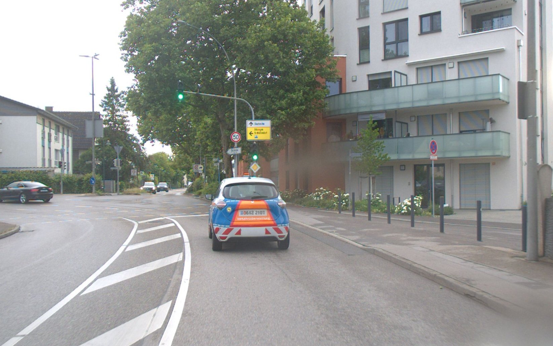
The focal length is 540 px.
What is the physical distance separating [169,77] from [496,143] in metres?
18.4

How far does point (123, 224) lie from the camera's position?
20317 millimetres

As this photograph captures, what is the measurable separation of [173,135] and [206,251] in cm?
4943

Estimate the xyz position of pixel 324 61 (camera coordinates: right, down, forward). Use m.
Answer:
(2.81, -6.27, 32.23)

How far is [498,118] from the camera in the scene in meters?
31.1

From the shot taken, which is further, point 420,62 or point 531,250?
point 420,62

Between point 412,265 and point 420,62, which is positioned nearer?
point 412,265

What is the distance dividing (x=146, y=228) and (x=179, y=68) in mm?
15361

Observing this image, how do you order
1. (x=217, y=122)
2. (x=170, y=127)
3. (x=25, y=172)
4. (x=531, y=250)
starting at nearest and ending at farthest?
1. (x=531, y=250)
2. (x=217, y=122)
3. (x=25, y=172)
4. (x=170, y=127)

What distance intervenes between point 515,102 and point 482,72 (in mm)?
2590

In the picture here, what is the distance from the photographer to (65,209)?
96.7 feet

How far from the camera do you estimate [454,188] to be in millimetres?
32546

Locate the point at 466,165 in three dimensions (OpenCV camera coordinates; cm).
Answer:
(1122, -41, 3232)

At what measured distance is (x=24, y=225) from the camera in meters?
21.3

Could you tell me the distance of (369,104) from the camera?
33.7 m

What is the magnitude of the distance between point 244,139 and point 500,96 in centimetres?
1426

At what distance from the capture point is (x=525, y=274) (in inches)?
314

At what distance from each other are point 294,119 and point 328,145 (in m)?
4.85

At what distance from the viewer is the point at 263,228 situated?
11.1 metres

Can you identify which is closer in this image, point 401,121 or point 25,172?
point 401,121

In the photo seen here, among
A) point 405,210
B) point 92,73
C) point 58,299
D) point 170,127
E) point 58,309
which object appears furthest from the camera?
point 170,127

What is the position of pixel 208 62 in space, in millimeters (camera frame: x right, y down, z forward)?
(-4036, -6223, 32153)

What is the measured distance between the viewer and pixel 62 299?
7326 millimetres
